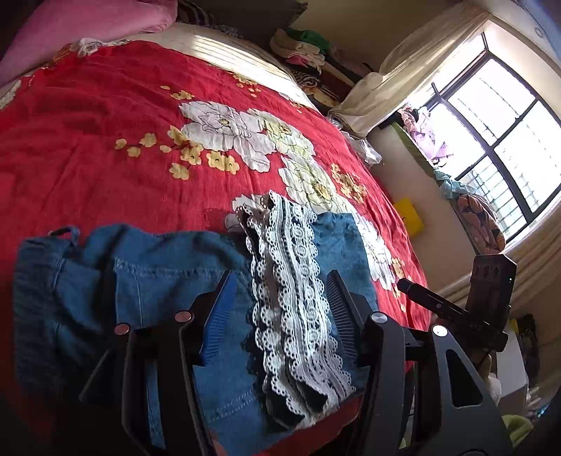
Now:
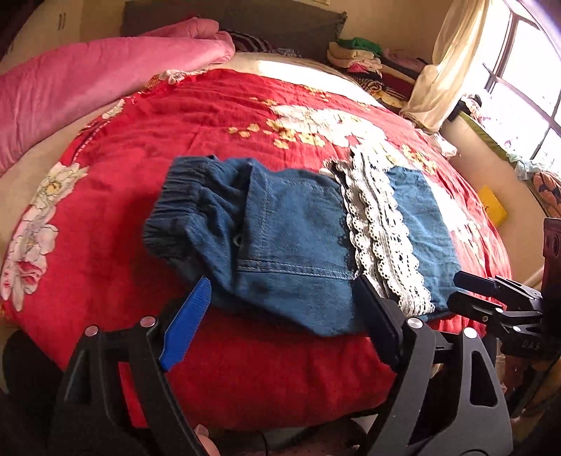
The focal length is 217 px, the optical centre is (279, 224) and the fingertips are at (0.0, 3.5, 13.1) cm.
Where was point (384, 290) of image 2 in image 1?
[298, 392]
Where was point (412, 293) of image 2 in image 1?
[327, 386]
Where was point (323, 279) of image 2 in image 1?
[233, 416]
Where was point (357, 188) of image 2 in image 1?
[272, 258]
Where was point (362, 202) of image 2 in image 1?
[275, 282]
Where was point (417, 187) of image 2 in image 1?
[345, 238]
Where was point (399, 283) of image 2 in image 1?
[313, 379]
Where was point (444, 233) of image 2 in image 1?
[369, 294]
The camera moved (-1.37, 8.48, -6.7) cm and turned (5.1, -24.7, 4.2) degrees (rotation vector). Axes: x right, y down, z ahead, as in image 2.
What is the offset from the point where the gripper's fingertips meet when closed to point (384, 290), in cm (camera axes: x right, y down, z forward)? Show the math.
In image 1: (298, 392)
Lens distortion: too large to triangulate
Estimated depth ≈ 16.2 cm
Right of the camera ≈ 8.9 cm
Down from the camera ≈ 5.6 cm
From the fingertips = (right, down, depth) - fingertips = (8.9, 5.6, 16.2) - (0.0, 3.5, 13.1) = (8.9, 2.1, 3.1) cm
Between the fingers? no
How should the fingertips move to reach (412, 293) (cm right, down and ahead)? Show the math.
In image 1: (327, 386)
Lens distortion: too large to triangulate
Estimated depth ≈ 16.1 cm
Right of the camera ≈ 12.0 cm
Down from the camera ≈ 6.3 cm
From the fingertips = (right, down, depth) - fingertips = (12.0, 6.3, 16.1) - (0.0, 3.5, 13.1) = (12.0, 2.8, 3.0) cm
Between the fingers? no
